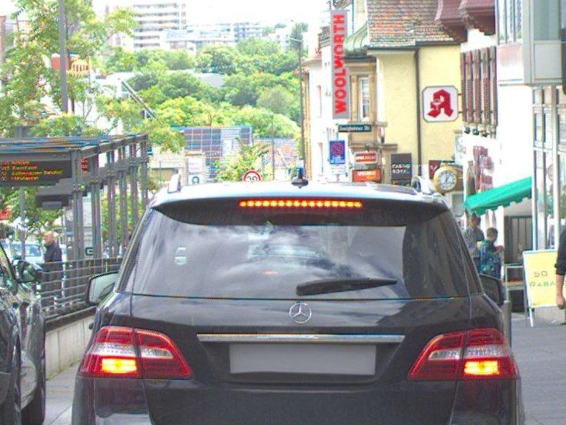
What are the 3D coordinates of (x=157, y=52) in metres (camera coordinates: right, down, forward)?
(-2.50, -3.18, 53.32)

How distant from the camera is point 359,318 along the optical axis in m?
10.7

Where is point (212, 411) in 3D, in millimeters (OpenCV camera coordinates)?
(-284, 790, 10630)

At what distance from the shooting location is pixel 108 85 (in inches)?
2084

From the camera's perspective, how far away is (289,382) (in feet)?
35.1

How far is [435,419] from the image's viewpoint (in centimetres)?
1063

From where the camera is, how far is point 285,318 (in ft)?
34.8

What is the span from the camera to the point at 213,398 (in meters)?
10.6

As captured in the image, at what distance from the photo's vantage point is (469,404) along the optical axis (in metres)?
10.6

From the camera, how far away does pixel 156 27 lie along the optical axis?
53267mm

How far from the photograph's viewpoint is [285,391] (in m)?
10.6

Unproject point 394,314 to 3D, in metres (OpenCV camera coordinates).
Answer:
(0.45, 0.40, 10.63)
